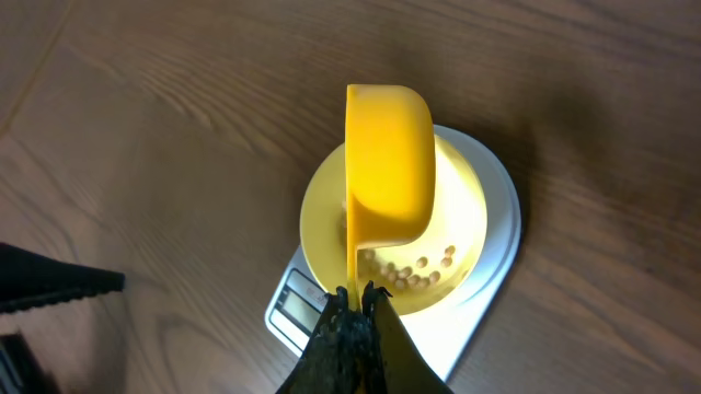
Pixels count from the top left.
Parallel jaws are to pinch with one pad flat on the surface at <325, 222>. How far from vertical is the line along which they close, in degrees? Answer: 70
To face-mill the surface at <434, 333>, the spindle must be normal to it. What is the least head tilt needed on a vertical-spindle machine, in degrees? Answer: 5
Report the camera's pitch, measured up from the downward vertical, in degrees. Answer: 28
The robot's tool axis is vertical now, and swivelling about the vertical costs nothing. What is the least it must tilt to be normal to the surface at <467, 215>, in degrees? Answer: 56
